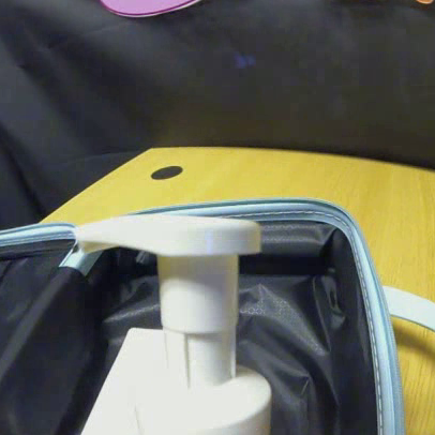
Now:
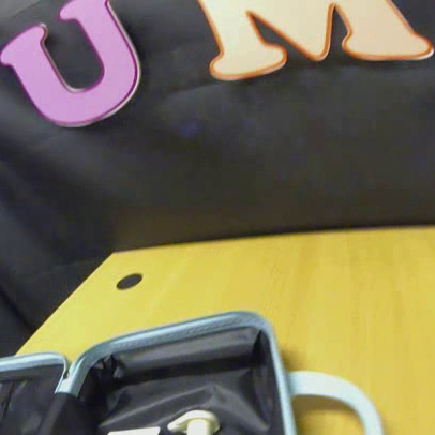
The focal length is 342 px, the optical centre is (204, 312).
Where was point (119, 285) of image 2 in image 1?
[154, 175]
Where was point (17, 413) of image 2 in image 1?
[7, 295]
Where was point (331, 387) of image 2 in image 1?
[426, 313]
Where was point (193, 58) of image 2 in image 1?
out of view
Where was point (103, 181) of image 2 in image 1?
[160, 70]
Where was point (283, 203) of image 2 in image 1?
[358, 122]
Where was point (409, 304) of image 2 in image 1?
out of view
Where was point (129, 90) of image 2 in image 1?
out of view
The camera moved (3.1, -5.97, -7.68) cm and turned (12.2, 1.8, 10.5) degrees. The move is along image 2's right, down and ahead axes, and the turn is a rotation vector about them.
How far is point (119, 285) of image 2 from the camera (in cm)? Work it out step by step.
Same point in image 1: (154, 175)
Lens distortion: too large to triangulate
Depth ≈ 68.0 cm
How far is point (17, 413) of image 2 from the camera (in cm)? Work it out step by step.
Same point in image 1: (7, 295)
Lens distortion: too large to triangulate
Depth ≈ 37.9 cm
